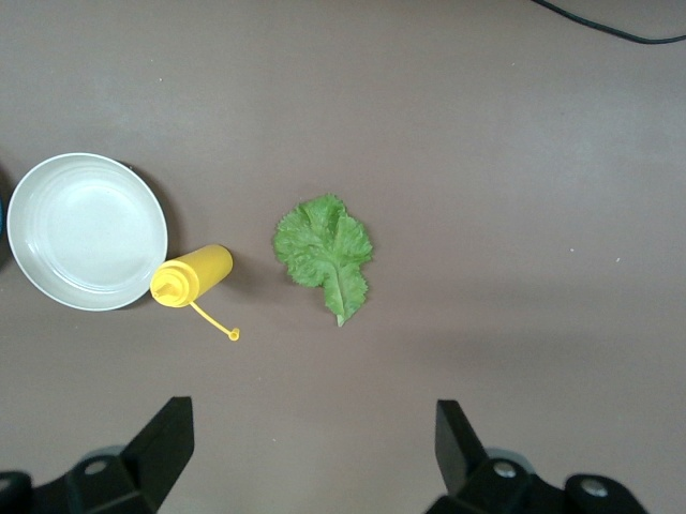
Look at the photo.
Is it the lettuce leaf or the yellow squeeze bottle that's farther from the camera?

The lettuce leaf, by depth.

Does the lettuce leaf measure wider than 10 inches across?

No

